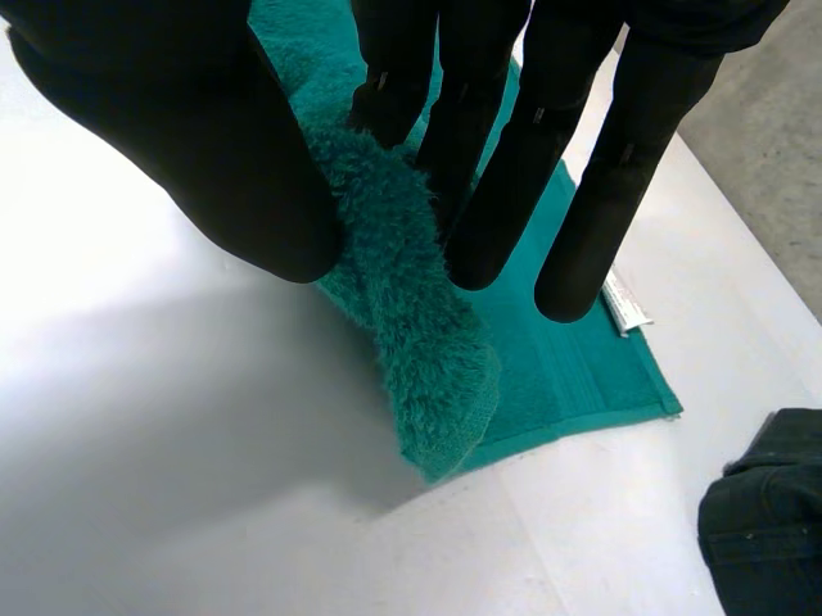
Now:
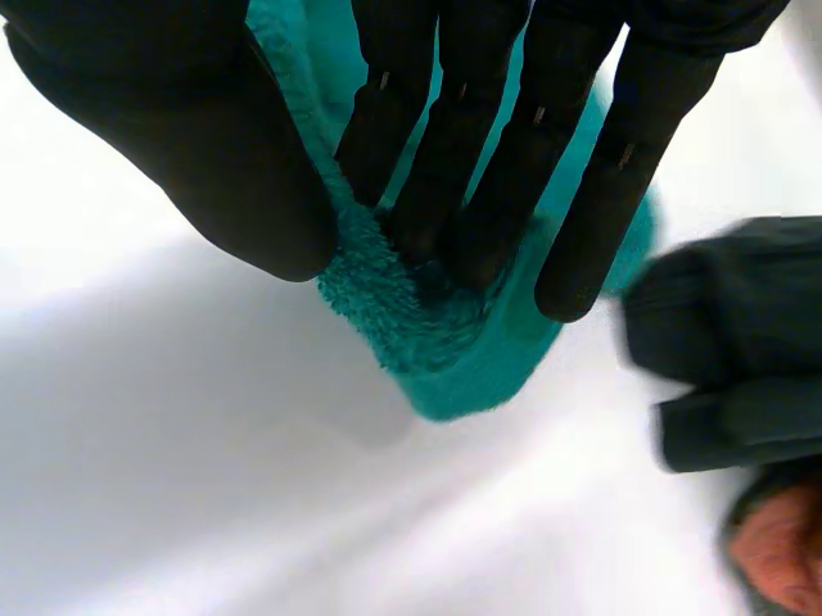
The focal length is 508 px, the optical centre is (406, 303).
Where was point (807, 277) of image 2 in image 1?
out of view
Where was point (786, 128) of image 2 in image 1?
[766, 301]
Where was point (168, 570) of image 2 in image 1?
out of view
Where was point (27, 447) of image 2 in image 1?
out of view
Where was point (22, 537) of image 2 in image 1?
out of view
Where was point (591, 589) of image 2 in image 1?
out of view
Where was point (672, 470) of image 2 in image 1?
out of view
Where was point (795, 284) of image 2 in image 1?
out of view
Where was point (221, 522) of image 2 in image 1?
out of view
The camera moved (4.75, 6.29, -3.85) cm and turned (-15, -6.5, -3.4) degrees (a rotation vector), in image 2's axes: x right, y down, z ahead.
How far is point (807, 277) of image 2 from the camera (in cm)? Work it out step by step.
In image 1: out of view, so can't triangulate
Depth ≈ 21.5 cm
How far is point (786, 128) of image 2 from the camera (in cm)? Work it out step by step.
In image 1: (766, 301)
Lens distortion: small
With the camera's turn undone = (766, 301) rotated by (15, 6.5, 3.4) degrees = (878, 184)
Parallax in x = 878 - 786 = 92 px
Pixels from centre = 878 - 406 = 472 px
Depth = (focal length × move right - pixels from centre × move ahead) / parallax = (508 × 4.75 - 472 × (-3.85)) / 92 = (2413 - (-1817.2)) / 92 = 4230.2 / 92 = 46.0 cm
